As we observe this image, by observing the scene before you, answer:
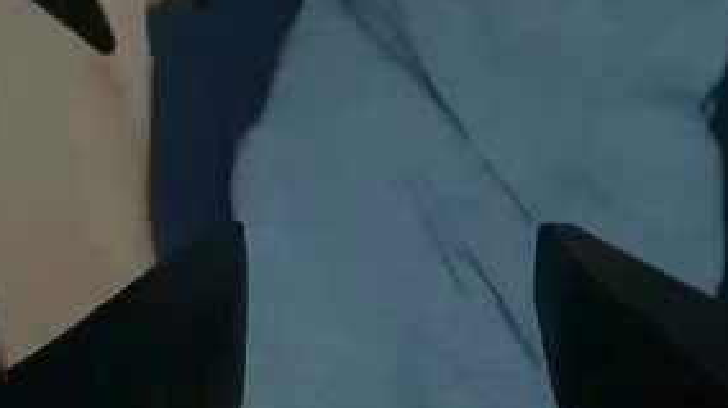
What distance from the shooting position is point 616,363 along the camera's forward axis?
0.086 m

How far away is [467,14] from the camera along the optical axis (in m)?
0.324

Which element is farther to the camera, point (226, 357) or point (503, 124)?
point (503, 124)

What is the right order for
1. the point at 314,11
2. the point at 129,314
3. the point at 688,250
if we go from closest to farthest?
the point at 129,314
the point at 688,250
the point at 314,11

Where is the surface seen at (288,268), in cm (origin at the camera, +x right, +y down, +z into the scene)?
(-3.2, 2.6, 34.9)

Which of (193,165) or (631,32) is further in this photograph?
(193,165)

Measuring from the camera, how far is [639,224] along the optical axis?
0.299 metres

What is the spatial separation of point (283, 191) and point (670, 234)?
0.153 meters

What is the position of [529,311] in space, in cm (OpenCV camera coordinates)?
(6.1, 3.9, 31.7)

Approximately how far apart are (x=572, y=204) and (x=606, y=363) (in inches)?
8.80

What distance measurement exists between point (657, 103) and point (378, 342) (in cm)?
13.5

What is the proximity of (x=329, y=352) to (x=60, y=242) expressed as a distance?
240 mm

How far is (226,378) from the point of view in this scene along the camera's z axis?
9.1cm

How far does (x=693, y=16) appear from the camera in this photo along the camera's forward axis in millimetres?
294

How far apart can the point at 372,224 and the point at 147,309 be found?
0.856 ft

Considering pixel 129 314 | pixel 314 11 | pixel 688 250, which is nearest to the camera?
pixel 129 314

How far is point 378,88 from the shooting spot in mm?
342

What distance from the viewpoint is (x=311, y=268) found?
344 millimetres

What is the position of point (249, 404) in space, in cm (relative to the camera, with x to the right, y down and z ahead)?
(-4.5, 7.8, 33.5)

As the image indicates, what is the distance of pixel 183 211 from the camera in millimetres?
396

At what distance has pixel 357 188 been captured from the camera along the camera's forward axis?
1.123 ft

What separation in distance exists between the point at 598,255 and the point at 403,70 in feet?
0.813

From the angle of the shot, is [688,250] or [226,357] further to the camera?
[688,250]
